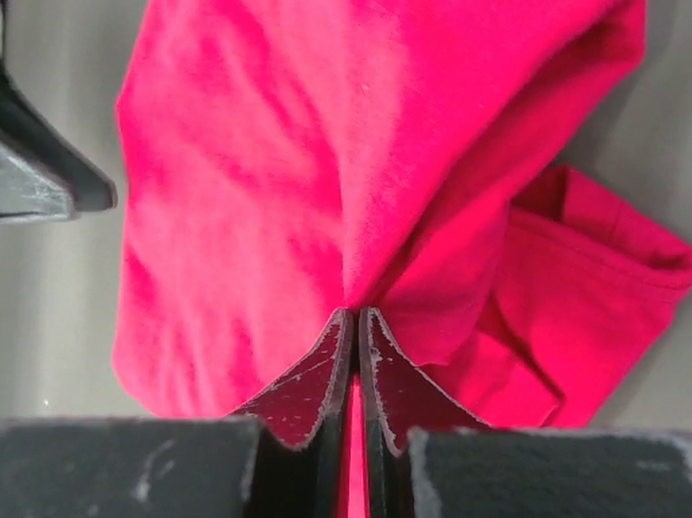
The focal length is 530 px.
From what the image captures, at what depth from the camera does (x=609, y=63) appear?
0.461 feet

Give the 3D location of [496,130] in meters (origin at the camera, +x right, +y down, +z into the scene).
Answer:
(0.041, -0.035, 0.140)

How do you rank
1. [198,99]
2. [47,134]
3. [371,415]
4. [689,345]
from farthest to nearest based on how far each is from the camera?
1. [47,134]
2. [198,99]
3. [689,345]
4. [371,415]

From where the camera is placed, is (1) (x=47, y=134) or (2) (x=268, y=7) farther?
(1) (x=47, y=134)

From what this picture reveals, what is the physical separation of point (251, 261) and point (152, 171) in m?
0.066

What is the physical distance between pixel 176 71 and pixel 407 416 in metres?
0.192

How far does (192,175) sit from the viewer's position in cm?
23.1

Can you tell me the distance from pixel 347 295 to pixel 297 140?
81 millimetres

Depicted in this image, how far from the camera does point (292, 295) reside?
0.695ft

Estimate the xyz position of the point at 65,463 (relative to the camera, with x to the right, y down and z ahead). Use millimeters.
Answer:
(-17, 13, 33)

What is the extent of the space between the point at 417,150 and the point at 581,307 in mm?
80

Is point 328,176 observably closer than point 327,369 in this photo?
No

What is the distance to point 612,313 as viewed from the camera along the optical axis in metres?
0.165

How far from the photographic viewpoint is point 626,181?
0.542ft

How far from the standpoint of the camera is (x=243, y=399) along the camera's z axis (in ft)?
0.766

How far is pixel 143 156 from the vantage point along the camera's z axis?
24.1 centimetres

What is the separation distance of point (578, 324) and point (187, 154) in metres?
0.170

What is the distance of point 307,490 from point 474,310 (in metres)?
0.123

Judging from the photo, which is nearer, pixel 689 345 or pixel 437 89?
pixel 437 89

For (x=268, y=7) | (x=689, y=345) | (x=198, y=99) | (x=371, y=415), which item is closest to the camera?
(x=371, y=415)

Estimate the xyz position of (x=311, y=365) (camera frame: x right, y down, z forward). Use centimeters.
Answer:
(-0.7, 2.0, 10.1)

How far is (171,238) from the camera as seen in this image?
24.9 centimetres

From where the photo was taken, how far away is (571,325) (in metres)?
0.170
